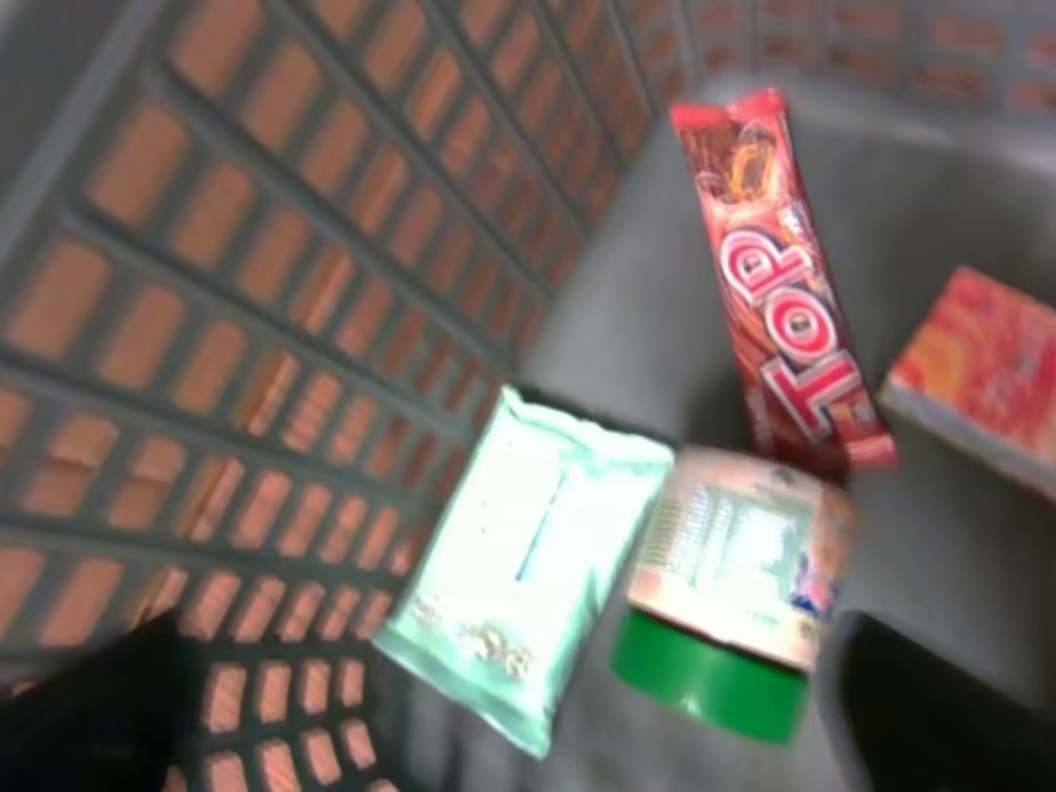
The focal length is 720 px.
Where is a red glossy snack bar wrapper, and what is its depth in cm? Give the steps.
Location: (819, 427)
Edges: (725, 303), (828, 271)
Size in pixels = √((828 - 725)² + (303 - 271)²) = 108 px
Actual size ≈ 4.5 cm
Distance = focal length × actual size / size in pixels = 720 × 4.5 / 108 = 30.0 cm
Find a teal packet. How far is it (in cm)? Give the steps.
Location: (491, 623)
Edges: (458, 701), (581, 419)
Size in pixels = √((581 - 458)² + (701 - 419)²) = 308 px
Actual size ≈ 12.8 cm
Distance = focal length × actual size / size in pixels = 720 × 12.8 / 308 = 29.9 cm
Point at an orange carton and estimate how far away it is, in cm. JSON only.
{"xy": [1019, 381], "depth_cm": 24.5}
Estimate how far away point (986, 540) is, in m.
0.26
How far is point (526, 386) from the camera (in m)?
0.33
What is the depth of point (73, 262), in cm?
16.5
